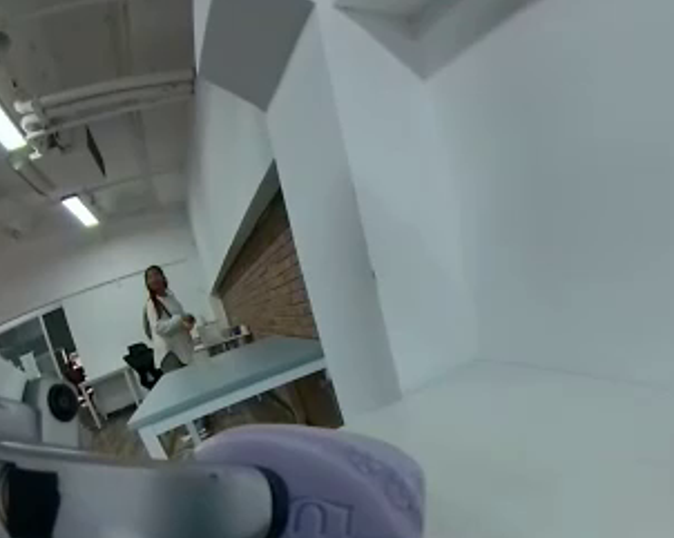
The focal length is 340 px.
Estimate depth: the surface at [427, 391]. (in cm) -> 52.0 centimetres
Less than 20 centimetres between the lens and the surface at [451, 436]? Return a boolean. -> False
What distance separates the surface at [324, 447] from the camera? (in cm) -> 10.0 centimetres
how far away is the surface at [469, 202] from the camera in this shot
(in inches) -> 23.2 inches
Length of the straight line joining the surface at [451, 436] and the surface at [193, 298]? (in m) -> 5.682 metres
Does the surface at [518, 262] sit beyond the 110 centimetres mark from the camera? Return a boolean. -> False
